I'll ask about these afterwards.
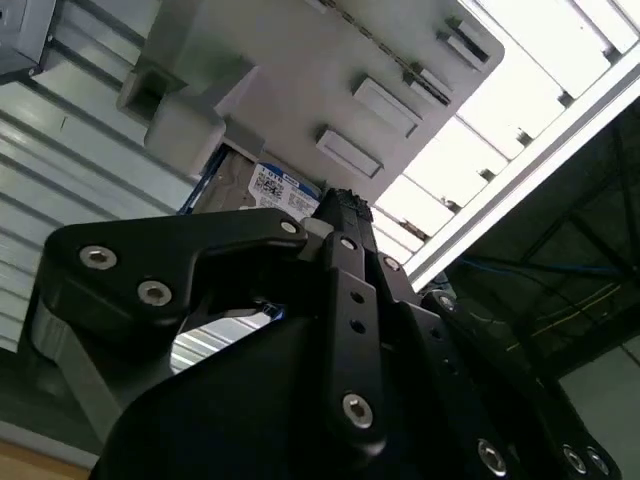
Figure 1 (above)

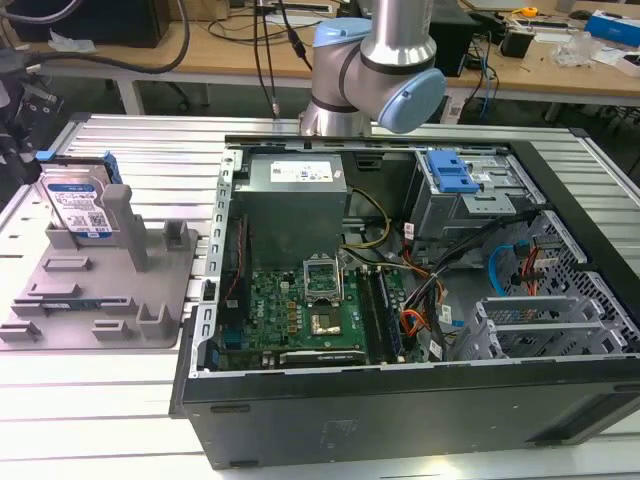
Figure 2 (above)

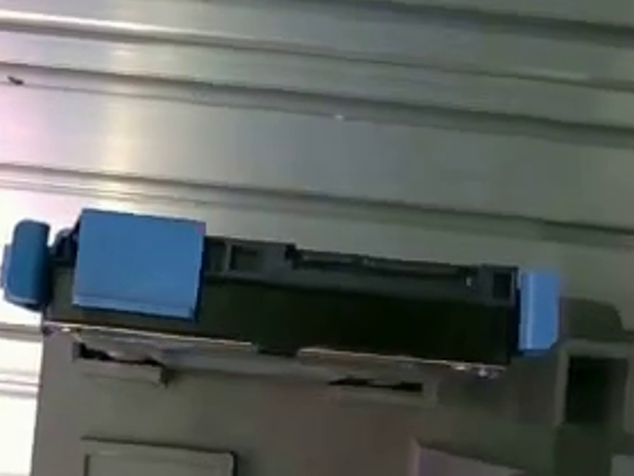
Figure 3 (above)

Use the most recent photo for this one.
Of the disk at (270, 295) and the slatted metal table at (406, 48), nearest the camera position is the disk.
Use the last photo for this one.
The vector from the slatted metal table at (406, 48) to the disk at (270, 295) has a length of 20.2 cm.
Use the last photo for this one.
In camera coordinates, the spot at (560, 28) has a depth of 37.7 cm.
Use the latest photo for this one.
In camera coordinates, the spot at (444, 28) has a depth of 37.2 cm.
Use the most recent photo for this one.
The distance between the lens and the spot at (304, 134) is 35.9 cm.
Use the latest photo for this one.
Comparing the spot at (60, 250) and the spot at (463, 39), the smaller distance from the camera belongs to the spot at (60, 250).
